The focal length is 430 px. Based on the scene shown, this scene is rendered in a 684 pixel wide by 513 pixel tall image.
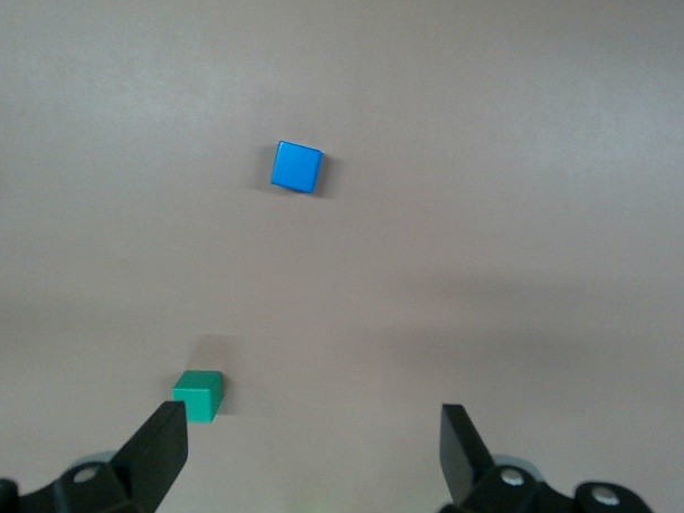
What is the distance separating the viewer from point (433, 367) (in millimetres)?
603

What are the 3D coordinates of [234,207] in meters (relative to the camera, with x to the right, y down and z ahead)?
(-0.137, -0.063, 0.552)

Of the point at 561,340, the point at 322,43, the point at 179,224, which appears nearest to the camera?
the point at 322,43

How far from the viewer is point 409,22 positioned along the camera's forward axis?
509 mm

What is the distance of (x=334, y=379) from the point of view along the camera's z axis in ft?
1.985

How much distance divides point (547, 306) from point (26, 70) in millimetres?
721

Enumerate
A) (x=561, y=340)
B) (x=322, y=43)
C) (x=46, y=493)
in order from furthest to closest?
(x=561, y=340) → (x=322, y=43) → (x=46, y=493)

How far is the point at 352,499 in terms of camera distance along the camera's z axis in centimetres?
64.9

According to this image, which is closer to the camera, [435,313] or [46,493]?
[46,493]

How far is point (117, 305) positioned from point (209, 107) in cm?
28.7

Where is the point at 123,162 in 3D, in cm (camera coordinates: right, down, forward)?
(-27.2, -11.7, 53.8)

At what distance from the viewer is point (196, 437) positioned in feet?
2.040

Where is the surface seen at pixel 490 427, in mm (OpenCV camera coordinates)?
(216, 250, 625)

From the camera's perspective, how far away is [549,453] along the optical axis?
0.636 meters

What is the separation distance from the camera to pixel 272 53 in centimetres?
51.4

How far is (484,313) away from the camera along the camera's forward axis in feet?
1.928

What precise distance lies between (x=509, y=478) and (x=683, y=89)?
0.631 metres

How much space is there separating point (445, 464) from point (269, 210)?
45.1 centimetres

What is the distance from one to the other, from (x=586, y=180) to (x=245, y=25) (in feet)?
1.526

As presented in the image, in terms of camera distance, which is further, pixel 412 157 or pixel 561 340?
pixel 561 340

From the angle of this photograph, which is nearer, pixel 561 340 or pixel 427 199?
pixel 427 199

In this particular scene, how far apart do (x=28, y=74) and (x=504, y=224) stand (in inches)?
24.13

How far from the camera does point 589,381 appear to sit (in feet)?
2.007
